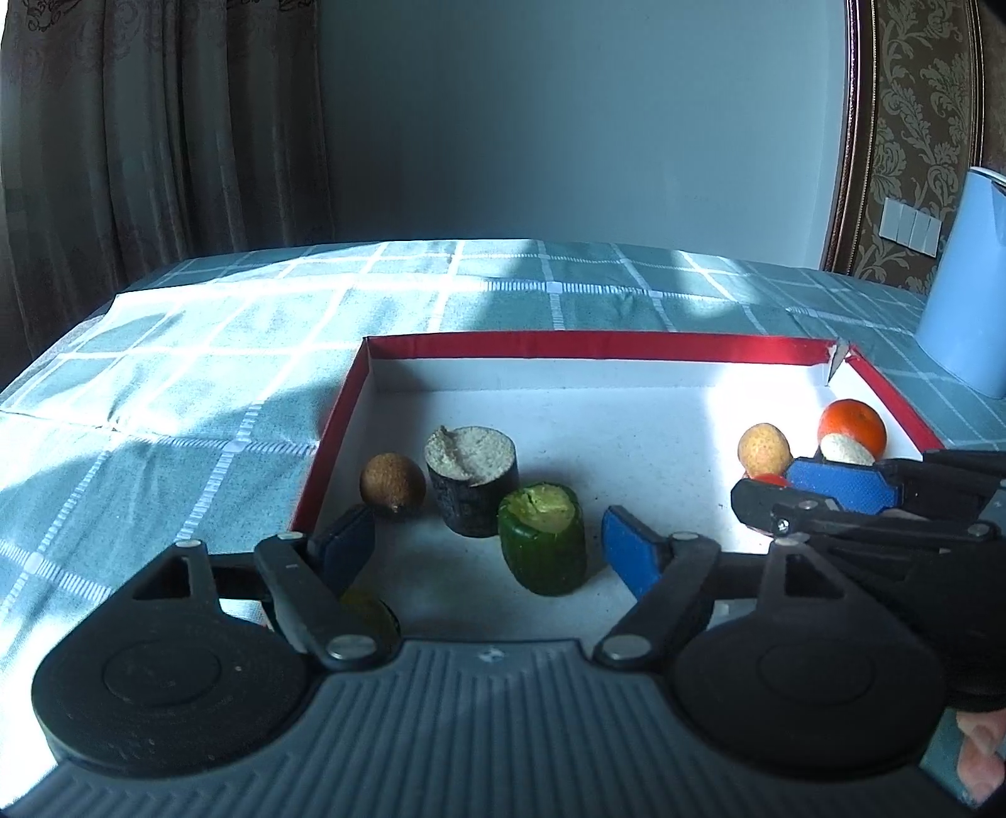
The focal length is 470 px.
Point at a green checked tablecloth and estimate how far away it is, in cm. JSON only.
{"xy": [188, 377], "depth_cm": 27.5}
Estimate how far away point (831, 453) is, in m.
0.17
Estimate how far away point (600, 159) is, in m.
0.91
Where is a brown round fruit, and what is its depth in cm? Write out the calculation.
Pixel: (393, 484)
Endpoints: (364, 465), (423, 505)
Size in the image = √((423 - 364)² + (505 - 465)²) = 71 px
Actual size ≈ 2.8 cm
Depth = focal length × actual size / size in the image = 470 × 2.8 / 71 = 18.5 cm
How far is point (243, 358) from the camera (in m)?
0.30
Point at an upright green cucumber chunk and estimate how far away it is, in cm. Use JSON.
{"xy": [543, 540], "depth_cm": 14.4}
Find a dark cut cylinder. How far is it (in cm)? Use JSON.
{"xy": [472, 481], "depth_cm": 16.3}
